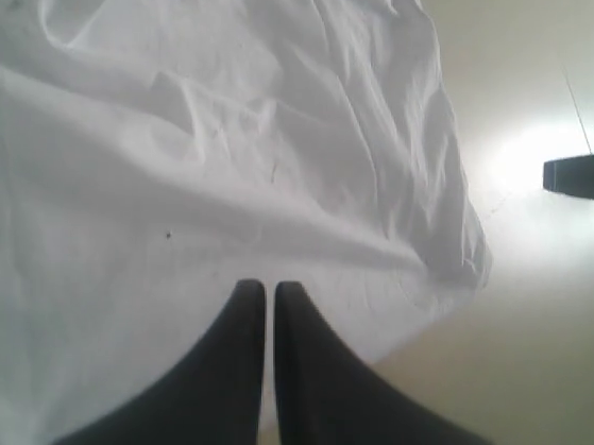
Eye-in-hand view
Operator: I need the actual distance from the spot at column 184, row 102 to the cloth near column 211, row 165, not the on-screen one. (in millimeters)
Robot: 38
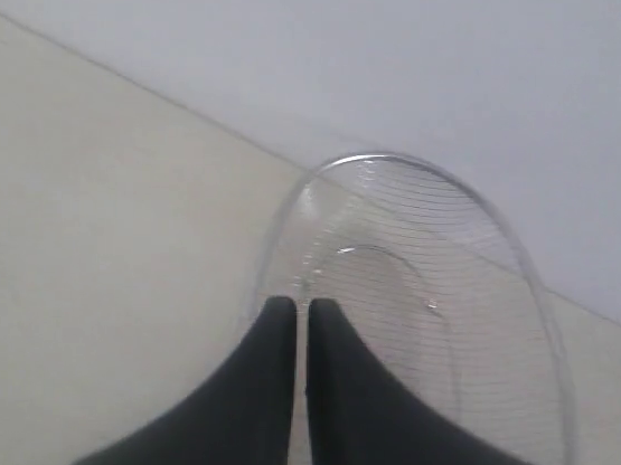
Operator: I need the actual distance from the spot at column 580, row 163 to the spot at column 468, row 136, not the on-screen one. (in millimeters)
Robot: 73
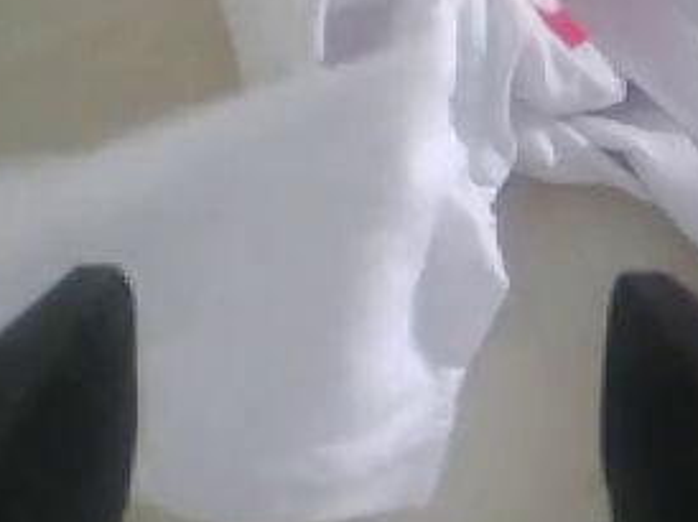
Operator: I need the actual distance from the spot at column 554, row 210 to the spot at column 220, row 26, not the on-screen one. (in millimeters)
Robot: 110
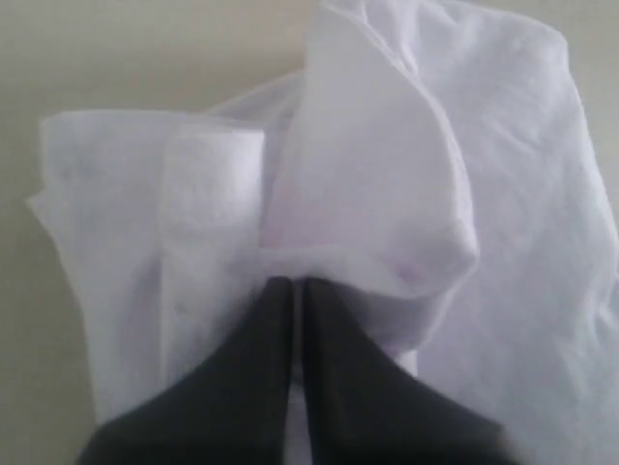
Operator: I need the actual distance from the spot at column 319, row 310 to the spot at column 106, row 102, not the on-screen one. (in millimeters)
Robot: 157
